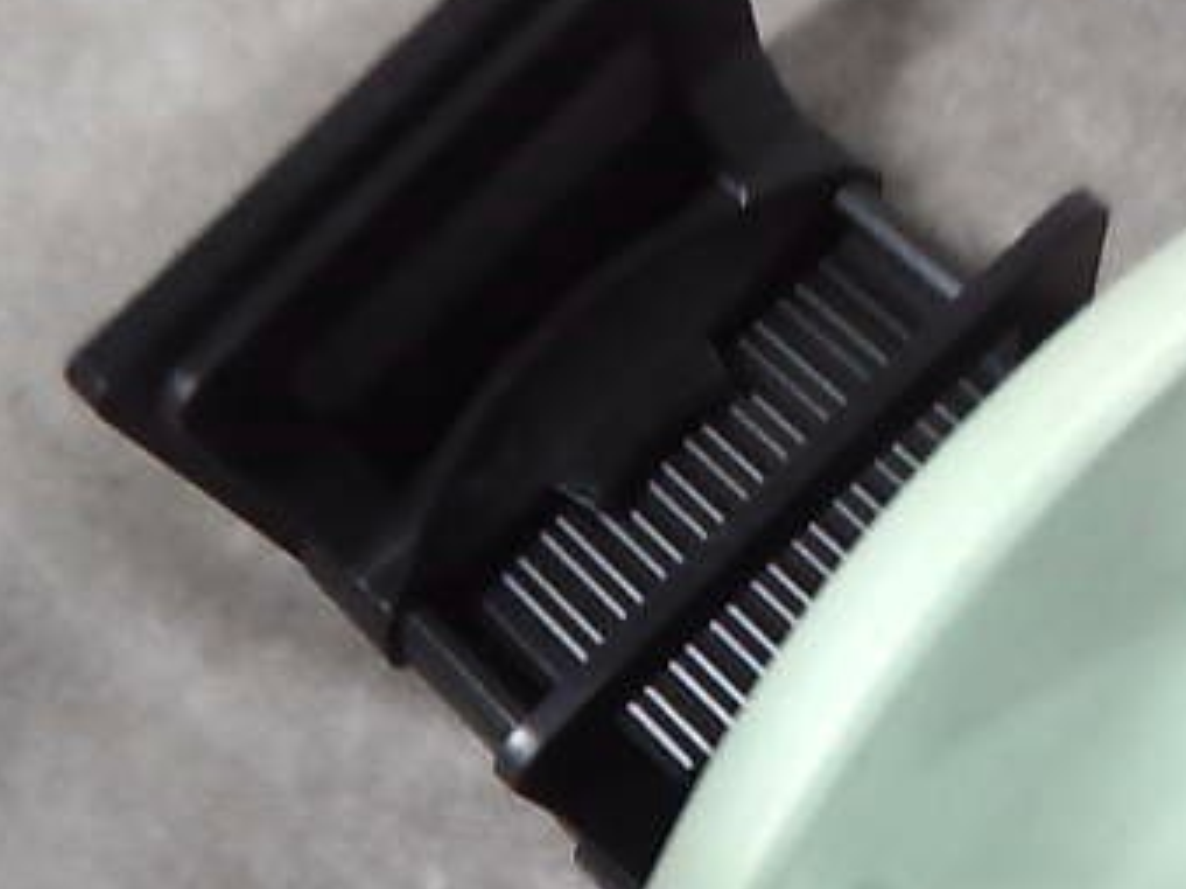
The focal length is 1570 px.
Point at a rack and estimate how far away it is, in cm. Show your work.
Position in the image: (439, 348)
Edges: (358, 628), (827, 133)
Span in the image = √((827 − 358)² + (628 − 133)²) = 682 px
True span ≈ 11.2 cm
Distance from the camera = focal length × true span / span in the image = 1570 × 11.2 / 682 = 25.8 cm
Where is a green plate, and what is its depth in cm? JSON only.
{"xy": [1170, 701], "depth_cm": 15.0}
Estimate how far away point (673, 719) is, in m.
0.215
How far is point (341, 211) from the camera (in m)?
0.217
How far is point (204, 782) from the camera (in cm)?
28.2
